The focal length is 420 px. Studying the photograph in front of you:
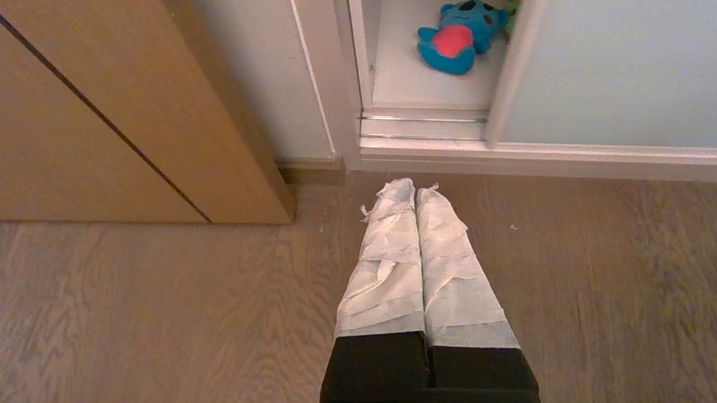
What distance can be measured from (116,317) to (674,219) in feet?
3.507

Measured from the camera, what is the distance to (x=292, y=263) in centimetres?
78.8

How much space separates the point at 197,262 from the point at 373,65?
52.4 centimetres

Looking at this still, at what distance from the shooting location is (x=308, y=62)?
1.921 ft

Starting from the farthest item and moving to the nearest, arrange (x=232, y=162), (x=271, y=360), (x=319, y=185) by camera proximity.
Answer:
(x=319, y=185) > (x=271, y=360) > (x=232, y=162)

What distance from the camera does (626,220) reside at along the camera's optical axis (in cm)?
76.2

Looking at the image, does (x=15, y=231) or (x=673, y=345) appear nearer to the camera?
(x=673, y=345)

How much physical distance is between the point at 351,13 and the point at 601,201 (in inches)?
22.88

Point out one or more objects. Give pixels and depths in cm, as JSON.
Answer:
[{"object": "bottom shelf", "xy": [422, 79], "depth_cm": 85.0}, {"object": "small blue plush toy", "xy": [460, 35], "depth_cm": 78.9}]

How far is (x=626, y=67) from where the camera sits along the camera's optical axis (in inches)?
23.20

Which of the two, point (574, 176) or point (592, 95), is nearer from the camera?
point (592, 95)

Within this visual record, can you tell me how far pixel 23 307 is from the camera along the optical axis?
80.5 cm

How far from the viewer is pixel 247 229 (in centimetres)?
82.9

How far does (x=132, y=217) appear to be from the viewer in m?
0.788

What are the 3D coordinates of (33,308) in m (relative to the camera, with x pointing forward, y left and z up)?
(0.803, 0.628, -0.207)

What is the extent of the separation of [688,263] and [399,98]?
614mm

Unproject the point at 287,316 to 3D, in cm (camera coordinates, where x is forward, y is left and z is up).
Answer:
(74.2, 12.8, -20.8)

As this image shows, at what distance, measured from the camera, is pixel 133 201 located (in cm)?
72.3
